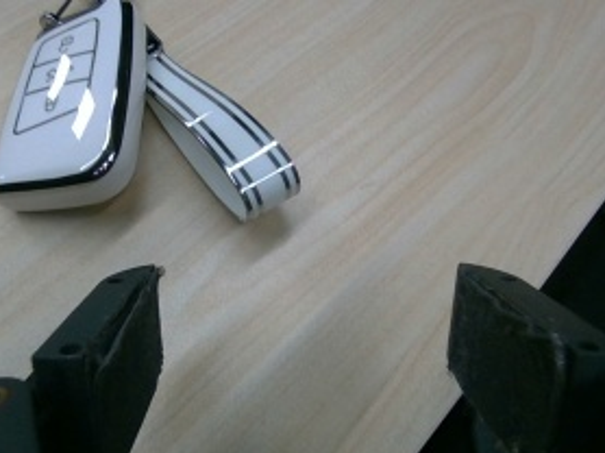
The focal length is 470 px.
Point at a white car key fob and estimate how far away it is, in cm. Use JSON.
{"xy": [66, 155], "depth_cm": 12.1}
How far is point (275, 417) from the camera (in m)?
0.118
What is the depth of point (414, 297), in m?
0.133
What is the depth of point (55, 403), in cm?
6.5
